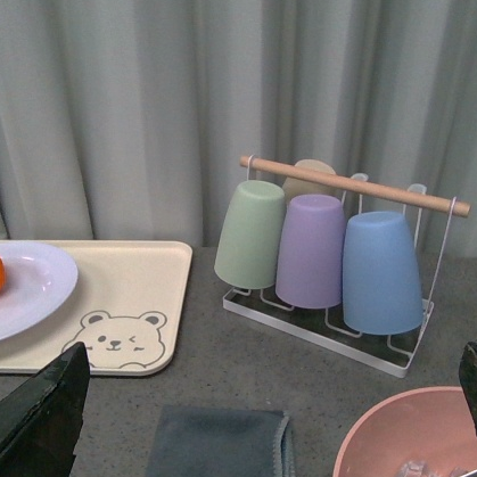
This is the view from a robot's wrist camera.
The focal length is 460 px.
[request] Find the grey cloth and give the pixel.
[reply] (x=219, y=465)
[request] Locate the purple cup and estimate the distance from the camera (meters).
[reply] (x=310, y=251), 0.458 m
